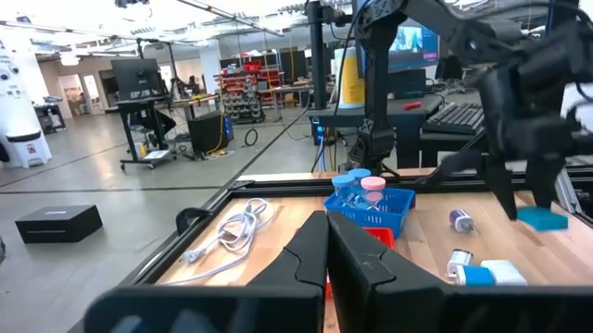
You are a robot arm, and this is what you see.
depth from camera for the spot at pixel column 24, row 122
Report lengths in meters.
Answer: 4.49 m
What depth does the camera see the block at column 543, row 219 at (meters)?
Answer: 0.36 m
Tell me the distance between the block at column 543, row 219 and the spot at pixel column 178, row 126. Report lengths in meters.
Answer: 5.30 m
